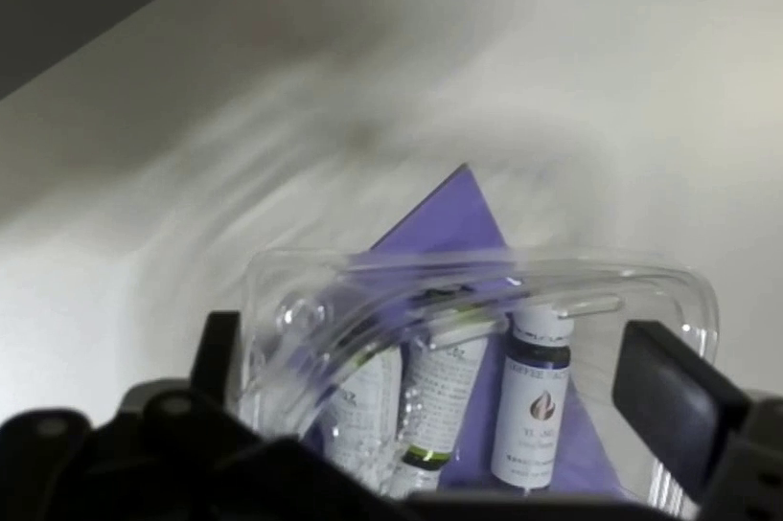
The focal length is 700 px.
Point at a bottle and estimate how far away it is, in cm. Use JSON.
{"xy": [539, 336], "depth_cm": 27.8}
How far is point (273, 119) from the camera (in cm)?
22.1
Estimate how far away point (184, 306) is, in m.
0.22
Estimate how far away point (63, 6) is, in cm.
18.5
